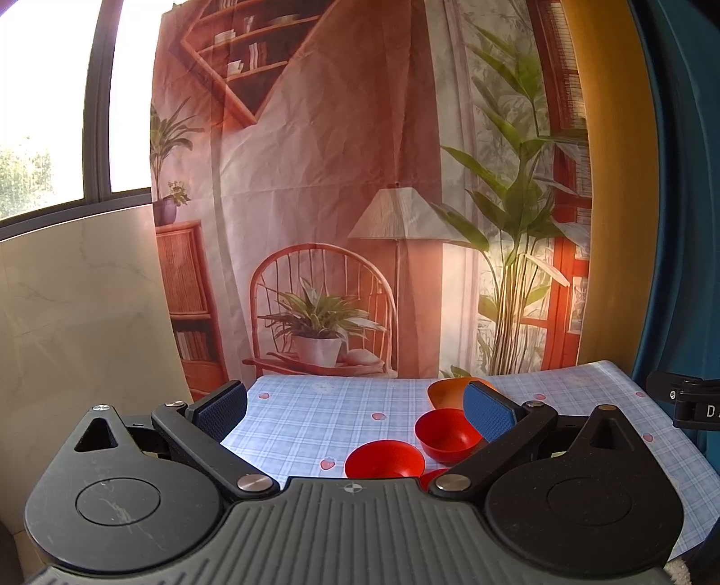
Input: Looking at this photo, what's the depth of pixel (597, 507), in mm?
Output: 42 millimeters
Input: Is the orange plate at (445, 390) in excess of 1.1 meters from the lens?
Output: No
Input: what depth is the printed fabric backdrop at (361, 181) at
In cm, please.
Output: 76.3 centimeters
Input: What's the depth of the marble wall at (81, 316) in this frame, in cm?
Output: 85.7 centimeters
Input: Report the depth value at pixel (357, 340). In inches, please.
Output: 35.1 inches
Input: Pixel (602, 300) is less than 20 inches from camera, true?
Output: No
